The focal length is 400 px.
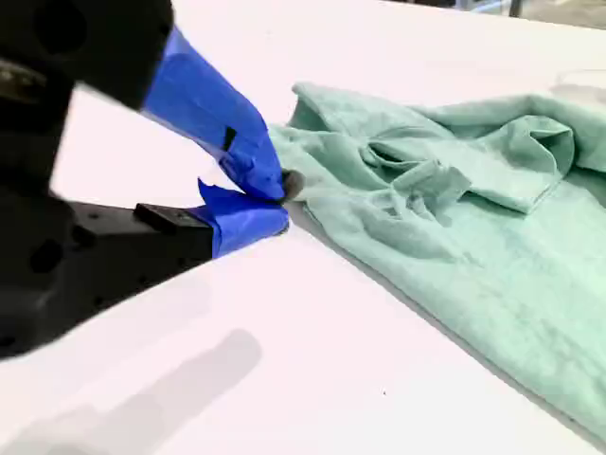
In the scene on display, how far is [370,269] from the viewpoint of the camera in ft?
0.557

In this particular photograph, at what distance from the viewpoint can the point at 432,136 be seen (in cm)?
23.1

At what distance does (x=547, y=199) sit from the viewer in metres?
0.204

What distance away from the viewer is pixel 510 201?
0.635 ft

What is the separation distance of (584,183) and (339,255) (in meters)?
0.138

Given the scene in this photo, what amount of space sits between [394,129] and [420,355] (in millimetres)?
141

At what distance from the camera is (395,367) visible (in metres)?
0.133

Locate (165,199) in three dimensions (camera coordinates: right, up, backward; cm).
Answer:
(-8.6, 1.2, -22.3)

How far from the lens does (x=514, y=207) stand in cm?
19.3

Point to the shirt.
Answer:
(455, 218)

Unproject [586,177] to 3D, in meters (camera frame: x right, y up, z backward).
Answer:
(0.138, 0.024, -0.219)

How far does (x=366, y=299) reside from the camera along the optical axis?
0.514 feet

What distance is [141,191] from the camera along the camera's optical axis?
0.762 feet
